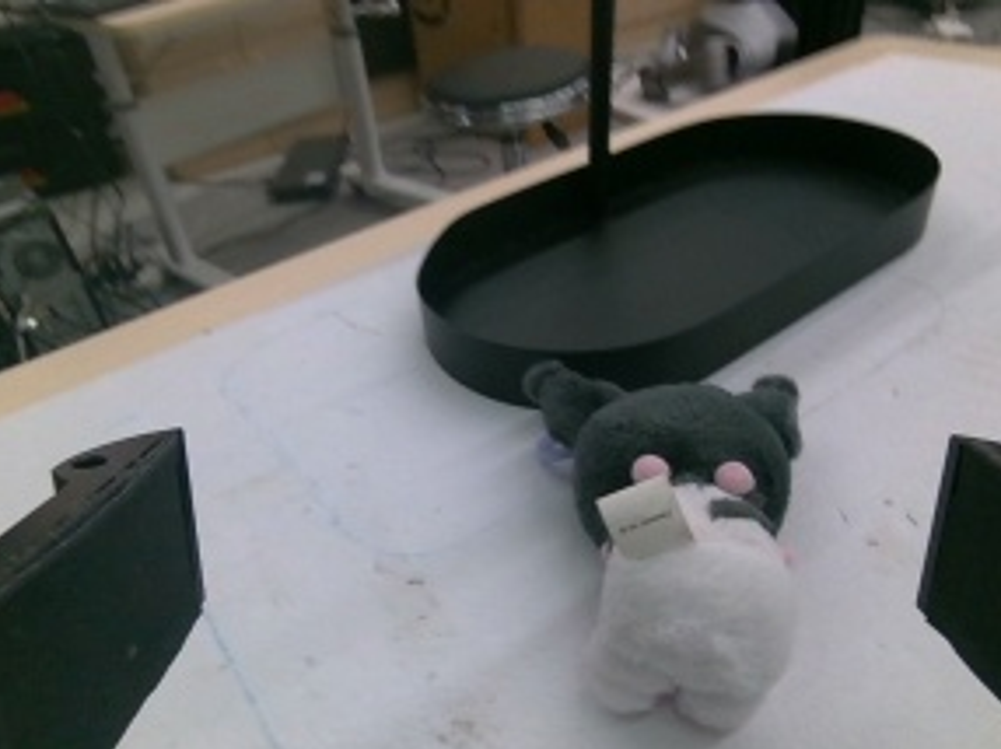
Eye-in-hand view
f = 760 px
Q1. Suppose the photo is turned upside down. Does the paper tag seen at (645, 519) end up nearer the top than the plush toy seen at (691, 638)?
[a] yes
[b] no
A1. [b]

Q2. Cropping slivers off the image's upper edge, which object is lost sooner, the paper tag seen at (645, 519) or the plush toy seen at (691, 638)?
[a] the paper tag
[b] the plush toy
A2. [a]

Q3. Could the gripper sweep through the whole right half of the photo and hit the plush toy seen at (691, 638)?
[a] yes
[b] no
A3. [a]

